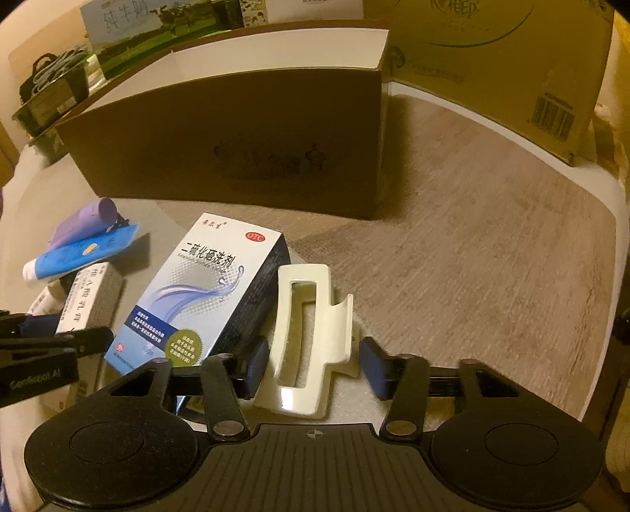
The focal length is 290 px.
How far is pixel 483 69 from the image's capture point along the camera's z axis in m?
0.27

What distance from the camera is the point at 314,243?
8.56 inches

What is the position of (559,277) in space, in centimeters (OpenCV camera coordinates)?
(19.7, 0.3, 17.7)

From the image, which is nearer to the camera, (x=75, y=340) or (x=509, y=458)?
(x=509, y=458)

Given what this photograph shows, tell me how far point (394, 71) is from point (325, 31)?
15.5 cm

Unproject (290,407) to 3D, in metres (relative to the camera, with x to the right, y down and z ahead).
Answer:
(-0.010, 0.058, 0.119)

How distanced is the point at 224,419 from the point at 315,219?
187 millimetres

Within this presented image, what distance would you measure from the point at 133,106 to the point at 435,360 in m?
0.28

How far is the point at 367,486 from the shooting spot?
0.04 meters

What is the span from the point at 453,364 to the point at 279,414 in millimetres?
105

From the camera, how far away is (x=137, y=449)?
0.04 meters

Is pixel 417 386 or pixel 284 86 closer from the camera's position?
pixel 417 386

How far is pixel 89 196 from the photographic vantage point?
301mm

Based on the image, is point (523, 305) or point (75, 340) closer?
point (75, 340)

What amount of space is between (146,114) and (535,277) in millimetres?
324

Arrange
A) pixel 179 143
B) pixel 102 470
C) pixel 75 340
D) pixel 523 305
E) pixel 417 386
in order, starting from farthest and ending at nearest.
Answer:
pixel 179 143 > pixel 523 305 > pixel 75 340 > pixel 417 386 > pixel 102 470

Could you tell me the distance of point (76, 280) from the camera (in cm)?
18.7

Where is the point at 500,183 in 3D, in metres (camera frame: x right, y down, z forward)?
(0.185, -0.088, 0.241)

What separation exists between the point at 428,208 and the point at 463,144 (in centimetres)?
12.9

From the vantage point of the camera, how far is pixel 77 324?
162 mm

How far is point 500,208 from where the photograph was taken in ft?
0.73

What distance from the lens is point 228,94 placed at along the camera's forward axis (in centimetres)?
15.5

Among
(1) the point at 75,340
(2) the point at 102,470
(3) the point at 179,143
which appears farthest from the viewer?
(3) the point at 179,143
